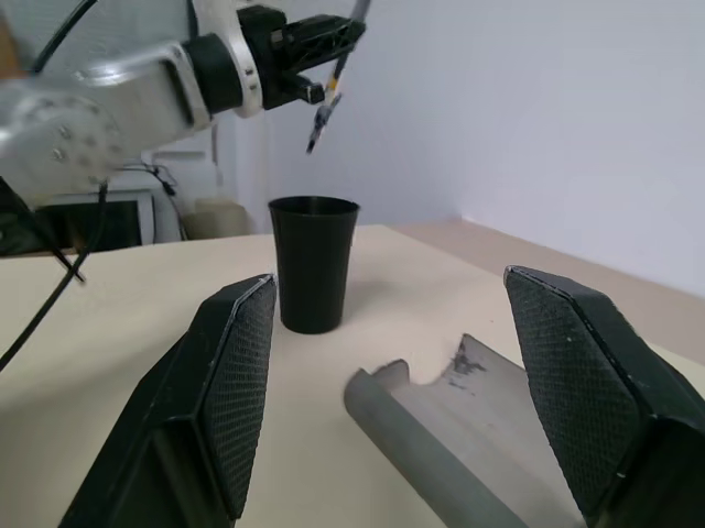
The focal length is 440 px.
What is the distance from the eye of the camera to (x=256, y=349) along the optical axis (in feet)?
0.274

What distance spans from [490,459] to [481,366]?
92mm

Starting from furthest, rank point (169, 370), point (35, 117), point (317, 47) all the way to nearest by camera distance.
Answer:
1. point (317, 47)
2. point (35, 117)
3. point (169, 370)

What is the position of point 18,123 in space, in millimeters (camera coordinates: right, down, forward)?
(-161, -68, 210)

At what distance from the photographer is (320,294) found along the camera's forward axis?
1.267 ft

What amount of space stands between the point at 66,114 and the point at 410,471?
0.871ft

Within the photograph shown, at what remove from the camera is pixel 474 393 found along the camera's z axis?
31.8cm

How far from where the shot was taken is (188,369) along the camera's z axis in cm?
6.4

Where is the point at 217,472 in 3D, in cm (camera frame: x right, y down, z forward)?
(-1.9, 3.1, 6.3)

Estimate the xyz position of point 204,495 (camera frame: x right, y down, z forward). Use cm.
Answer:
(-2.1, 3.5, 6.4)

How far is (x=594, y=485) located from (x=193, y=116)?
0.271 m

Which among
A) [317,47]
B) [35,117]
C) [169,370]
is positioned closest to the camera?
[169,370]

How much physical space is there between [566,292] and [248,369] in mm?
59

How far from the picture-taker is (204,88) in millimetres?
267

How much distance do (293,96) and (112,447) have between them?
0.286 m

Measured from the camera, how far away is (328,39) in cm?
29.0

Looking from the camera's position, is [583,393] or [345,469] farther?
[345,469]

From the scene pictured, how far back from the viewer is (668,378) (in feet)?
0.198

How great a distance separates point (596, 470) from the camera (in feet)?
0.216

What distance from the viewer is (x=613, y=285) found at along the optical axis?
566mm

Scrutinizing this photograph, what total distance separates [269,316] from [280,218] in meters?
0.263

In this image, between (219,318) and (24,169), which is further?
(24,169)

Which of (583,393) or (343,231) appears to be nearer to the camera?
(583,393)
